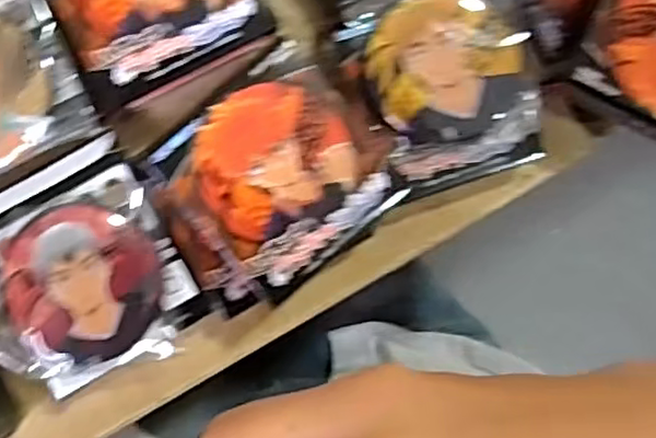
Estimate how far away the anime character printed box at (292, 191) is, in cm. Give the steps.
Endpoints: (187, 265), (370, 124)
Real span ≈ 8.0 cm
Apparent span = sqrt((370 - 187)^2 + (265 - 124)^2) = 231 px
Focal length ≈ 700 px
Distance = focal length * real span / apparent span = 700 * 8.0 / 231 = 24.2 cm
